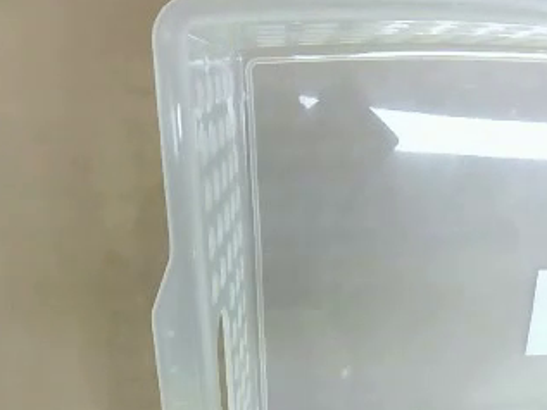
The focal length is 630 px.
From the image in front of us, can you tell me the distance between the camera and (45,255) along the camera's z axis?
0.720 ft

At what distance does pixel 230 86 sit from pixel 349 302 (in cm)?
8.8

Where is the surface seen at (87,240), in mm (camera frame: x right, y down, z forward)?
(-67, 12, 218)

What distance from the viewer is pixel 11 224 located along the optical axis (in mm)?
217

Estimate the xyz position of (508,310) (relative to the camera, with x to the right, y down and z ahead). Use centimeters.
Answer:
(8.8, 3.8, 22.1)

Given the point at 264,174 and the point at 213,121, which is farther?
the point at 264,174

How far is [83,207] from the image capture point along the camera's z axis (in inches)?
8.47

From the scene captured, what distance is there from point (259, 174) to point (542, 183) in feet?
0.329

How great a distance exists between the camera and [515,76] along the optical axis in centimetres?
20.1

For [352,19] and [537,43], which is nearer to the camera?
[352,19]

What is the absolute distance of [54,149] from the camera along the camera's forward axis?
0.210m

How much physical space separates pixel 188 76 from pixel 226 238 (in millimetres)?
58

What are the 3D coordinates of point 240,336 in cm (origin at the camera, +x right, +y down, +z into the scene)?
(-1.1, 4.4, 20.7)

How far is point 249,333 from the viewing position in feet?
0.722

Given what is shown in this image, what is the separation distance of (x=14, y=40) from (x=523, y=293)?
20.4cm

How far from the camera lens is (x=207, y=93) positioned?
15.3 centimetres

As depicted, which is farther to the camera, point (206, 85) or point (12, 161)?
point (12, 161)

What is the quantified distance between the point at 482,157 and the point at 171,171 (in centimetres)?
11.8

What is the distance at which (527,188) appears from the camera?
0.210 metres

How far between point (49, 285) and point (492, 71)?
176mm

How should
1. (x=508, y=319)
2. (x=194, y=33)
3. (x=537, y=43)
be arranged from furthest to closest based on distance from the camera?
(x=508, y=319) → (x=537, y=43) → (x=194, y=33)

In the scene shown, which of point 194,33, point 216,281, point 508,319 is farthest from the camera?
point 508,319

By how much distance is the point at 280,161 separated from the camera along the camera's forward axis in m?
0.209
